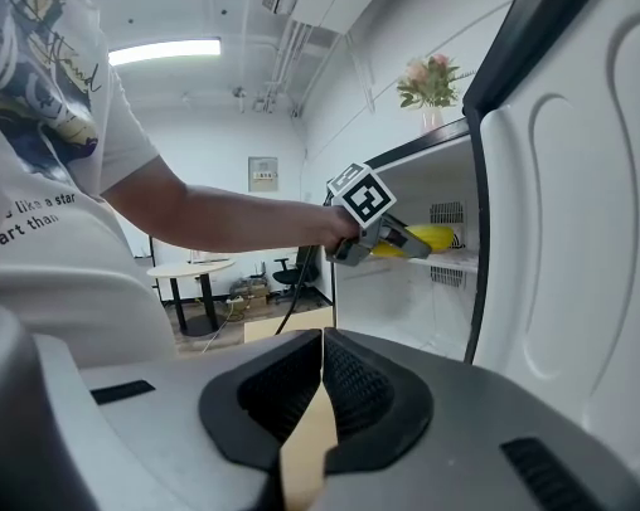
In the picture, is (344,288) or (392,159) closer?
(392,159)

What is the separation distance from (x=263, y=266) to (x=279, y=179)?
4.478 feet

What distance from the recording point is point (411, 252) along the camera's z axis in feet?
0.988

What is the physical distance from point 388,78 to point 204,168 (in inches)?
101.78

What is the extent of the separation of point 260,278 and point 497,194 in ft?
9.452

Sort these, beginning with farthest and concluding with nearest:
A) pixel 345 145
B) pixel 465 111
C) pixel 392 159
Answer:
pixel 345 145
pixel 392 159
pixel 465 111

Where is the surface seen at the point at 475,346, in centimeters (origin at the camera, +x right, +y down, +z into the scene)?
(12.9, 8.0, 12.7)

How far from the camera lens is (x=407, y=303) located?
53.1cm

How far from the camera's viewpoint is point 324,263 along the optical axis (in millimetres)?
2564

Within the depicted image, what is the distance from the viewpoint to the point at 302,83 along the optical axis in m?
1.990

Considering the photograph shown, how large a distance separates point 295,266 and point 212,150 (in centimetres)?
216.9

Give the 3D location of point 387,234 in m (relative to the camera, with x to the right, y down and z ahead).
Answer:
(0.109, -0.032, 0.295)

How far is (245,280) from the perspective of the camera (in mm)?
2703

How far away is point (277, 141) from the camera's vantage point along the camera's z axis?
8.704ft

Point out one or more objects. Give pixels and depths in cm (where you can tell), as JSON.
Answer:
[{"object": "corn", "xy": [435, 239], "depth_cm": 30.2}, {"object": "fridge door", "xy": [599, 189]}]

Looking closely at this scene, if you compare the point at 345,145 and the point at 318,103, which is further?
the point at 318,103

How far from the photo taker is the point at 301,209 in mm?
292

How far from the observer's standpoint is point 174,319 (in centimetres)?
213.2
